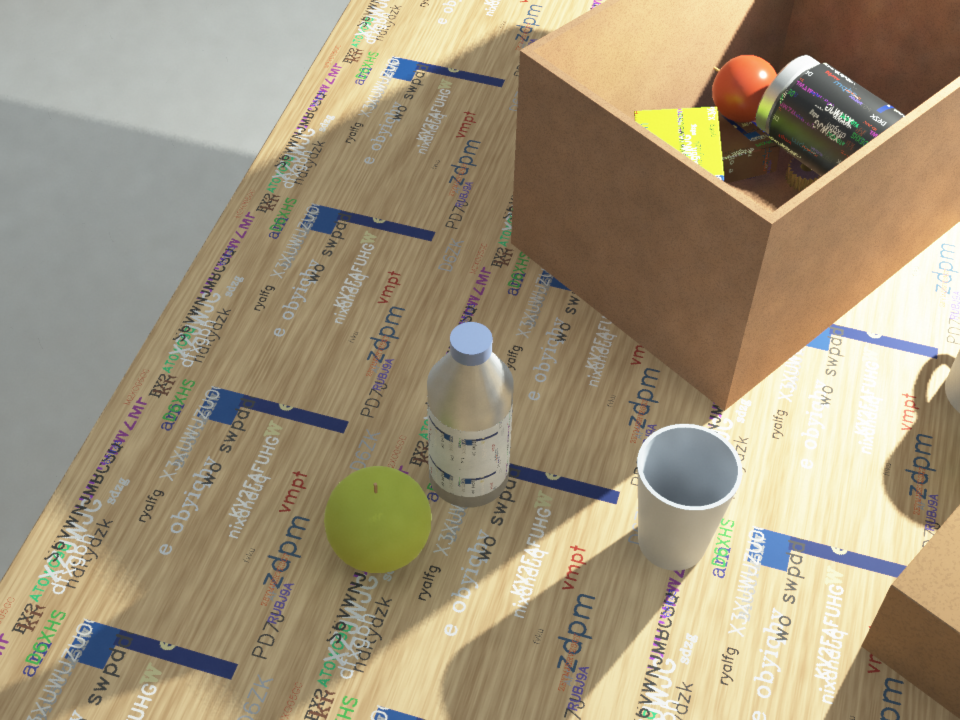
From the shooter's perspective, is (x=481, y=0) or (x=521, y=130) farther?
(x=481, y=0)

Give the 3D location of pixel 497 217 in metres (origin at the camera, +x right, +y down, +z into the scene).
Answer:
(0.016, -0.133, 1.292)

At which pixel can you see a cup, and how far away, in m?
(685, 480), 1.055 m

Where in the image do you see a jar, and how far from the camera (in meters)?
[821, 114], 1.160 meters

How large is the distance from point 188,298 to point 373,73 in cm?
34.6

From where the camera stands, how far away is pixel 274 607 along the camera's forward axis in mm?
1029

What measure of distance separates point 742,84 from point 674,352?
0.252 m

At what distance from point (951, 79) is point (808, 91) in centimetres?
18.6

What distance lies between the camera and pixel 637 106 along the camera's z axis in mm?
1269

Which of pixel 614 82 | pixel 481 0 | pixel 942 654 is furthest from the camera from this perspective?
pixel 481 0

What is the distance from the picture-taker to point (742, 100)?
4.005 ft

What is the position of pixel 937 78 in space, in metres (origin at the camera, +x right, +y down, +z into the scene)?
(0.423, -0.260, 1.278)

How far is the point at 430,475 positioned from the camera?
1.092 metres

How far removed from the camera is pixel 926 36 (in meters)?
1.262

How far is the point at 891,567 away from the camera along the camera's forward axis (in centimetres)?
105.9

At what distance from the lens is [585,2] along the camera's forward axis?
1.503 meters

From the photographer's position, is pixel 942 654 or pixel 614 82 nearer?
pixel 942 654

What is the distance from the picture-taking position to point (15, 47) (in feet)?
8.460

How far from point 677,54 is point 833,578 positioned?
1.644ft
